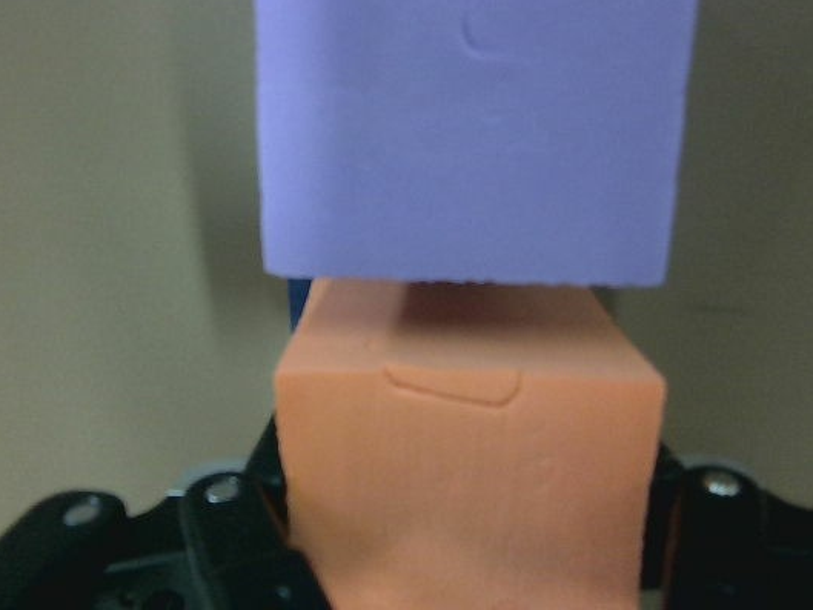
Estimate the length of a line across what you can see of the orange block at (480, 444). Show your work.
Real span ≈ 5.8 cm
Edges: (280, 444), (657, 444)
Span in pixels = 657 − 280 = 377 px
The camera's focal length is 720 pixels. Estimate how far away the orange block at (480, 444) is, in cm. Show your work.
Depth = focal length × real span / span in pixels = 720 × 5.8 / 377 = 11.1 cm
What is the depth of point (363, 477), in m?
0.115
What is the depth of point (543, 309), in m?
0.137
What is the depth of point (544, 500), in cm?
11.3
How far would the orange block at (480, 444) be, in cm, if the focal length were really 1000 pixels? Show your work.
Depth = focal length × real span / span in pixels = 1000 × 5.8 / 377 = 15.4 cm
